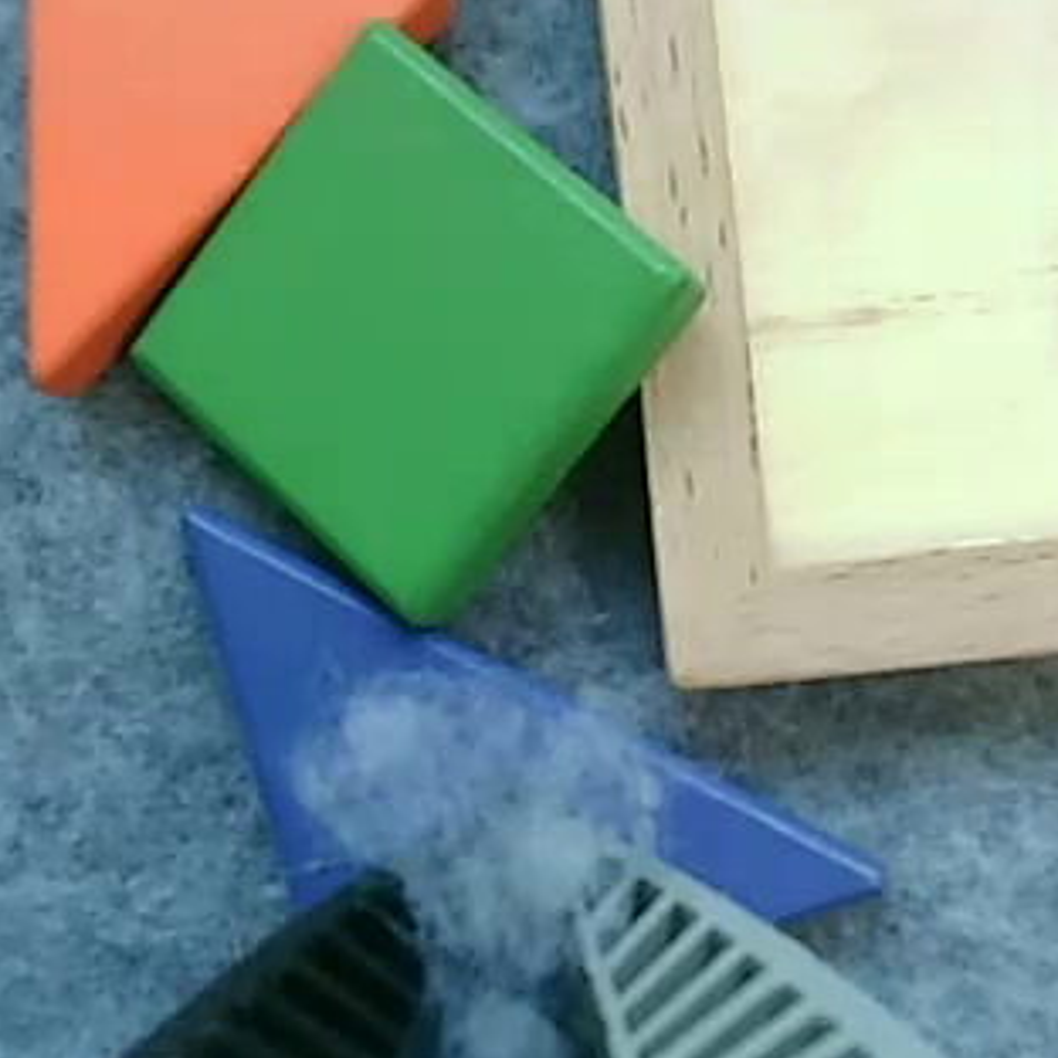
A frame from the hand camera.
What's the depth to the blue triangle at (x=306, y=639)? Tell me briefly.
Looks like 12 cm.

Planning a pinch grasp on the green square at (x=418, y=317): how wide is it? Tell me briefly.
Close to 4 cm.

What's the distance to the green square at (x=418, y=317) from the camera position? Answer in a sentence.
That's 12 cm.

